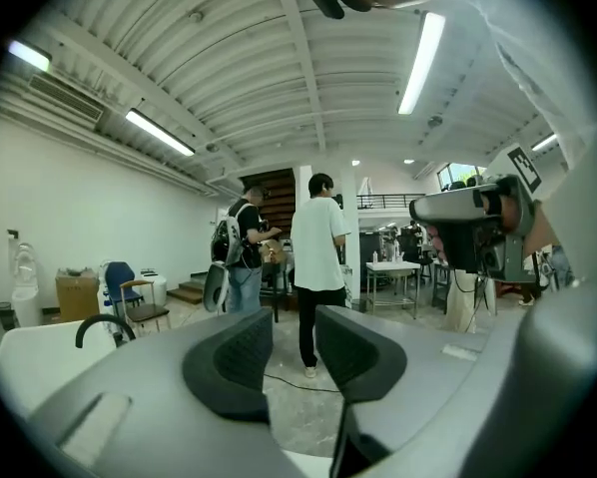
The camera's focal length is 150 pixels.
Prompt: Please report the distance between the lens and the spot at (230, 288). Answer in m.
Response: 1.38 metres.

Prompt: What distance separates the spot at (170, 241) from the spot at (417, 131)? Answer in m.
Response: 5.28 metres.

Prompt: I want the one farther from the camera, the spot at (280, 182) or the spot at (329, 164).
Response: The spot at (280, 182).

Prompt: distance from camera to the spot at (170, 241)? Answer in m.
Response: 2.77 metres.

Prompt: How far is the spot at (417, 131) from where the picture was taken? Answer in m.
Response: 1.76 metres.

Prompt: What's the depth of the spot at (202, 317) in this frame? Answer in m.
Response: 1.89 metres.

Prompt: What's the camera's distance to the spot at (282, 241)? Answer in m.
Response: 3.60 metres.

